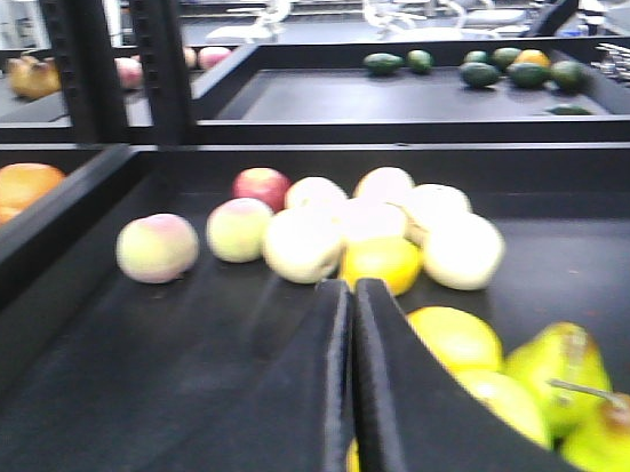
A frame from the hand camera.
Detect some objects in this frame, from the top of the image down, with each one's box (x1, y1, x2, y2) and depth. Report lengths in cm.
- green avocado: [492, 47, 521, 71]; 147.0 cm
- orange fruit: [513, 49, 551, 67]; 138.0 cm
- green avocado: [406, 50, 433, 74]; 149.9 cm
- green avocado: [364, 53, 404, 75]; 148.8 cm
- green avocado: [551, 61, 585, 93]; 128.0 cm
- green avocado: [458, 62, 501, 88]; 134.1 cm
- green avocado: [507, 63, 550, 89]; 133.4 cm
- red apple: [232, 167, 292, 213]; 73.9 cm
- orange fruit: [338, 237, 422, 296]; 58.4 cm
- yellow lemon: [407, 306, 503, 373]; 45.4 cm
- green pear: [502, 322, 611, 439]; 40.6 cm
- yellow lemon: [454, 369, 552, 449]; 38.0 cm

